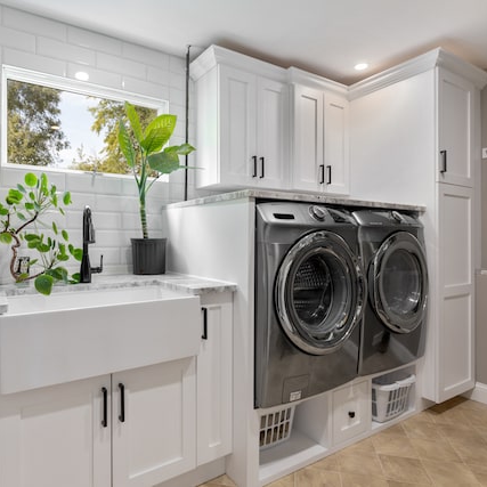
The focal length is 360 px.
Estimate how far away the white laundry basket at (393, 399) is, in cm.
230.3
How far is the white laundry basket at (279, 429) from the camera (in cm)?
198.6
